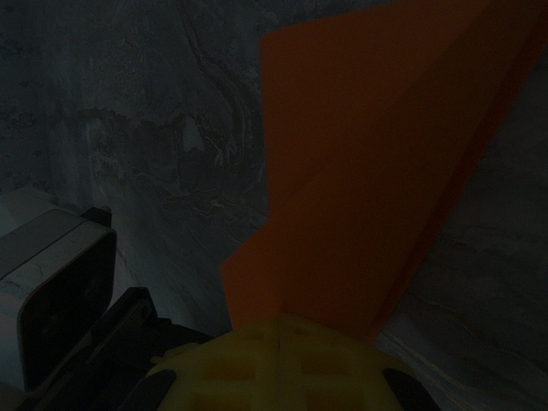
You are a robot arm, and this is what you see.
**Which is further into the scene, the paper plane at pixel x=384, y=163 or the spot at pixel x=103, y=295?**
The spot at pixel x=103, y=295

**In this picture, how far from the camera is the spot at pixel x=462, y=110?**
6.8 cm

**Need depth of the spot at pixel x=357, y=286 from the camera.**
8.6 cm

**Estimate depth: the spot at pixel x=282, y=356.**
6.8 cm

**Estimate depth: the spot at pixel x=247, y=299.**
10.3 cm

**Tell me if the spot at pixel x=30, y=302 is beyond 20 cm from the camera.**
Nope

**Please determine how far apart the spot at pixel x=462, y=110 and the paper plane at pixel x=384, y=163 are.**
1.9 cm

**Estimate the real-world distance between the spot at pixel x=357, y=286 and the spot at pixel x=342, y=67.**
5.8 cm

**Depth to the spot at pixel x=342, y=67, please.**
8.9 cm

